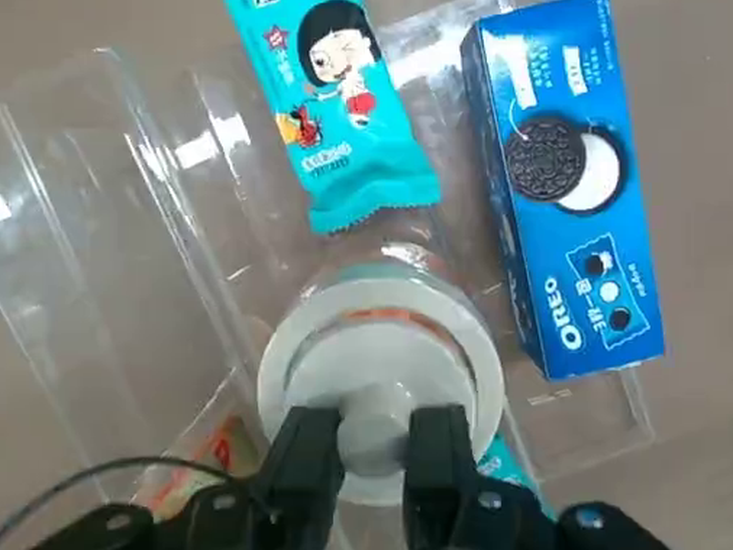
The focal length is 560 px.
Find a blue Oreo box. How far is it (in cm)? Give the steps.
Pixel: (542, 71)
Endpoints: (530, 7), (595, 370)
Apparent size = sqrt((595 - 530)**2 + (370 - 7)**2) = 369 px
Real size ~ 17.3 cm
Distance from the camera = focal length * real size / apparent size = 560 * 17.3 / 369 = 26.3 cm
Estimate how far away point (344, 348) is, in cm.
15.5
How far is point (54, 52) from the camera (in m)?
0.31
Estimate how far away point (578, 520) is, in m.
0.10
